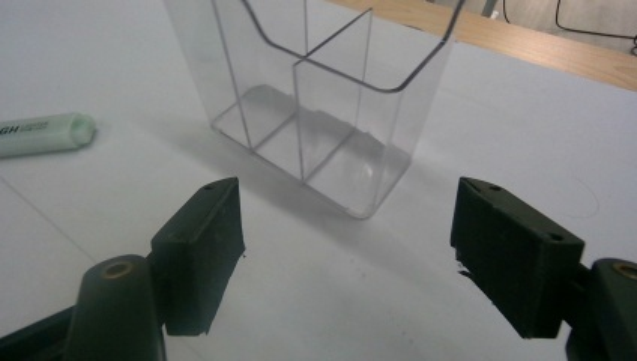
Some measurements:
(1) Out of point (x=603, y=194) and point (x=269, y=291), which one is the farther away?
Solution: Point (x=603, y=194).
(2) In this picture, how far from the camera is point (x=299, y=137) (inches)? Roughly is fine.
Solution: Around 6 inches.
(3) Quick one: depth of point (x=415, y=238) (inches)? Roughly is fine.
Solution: Around 7 inches.
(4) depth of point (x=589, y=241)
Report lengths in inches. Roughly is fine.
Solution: Around 7 inches.
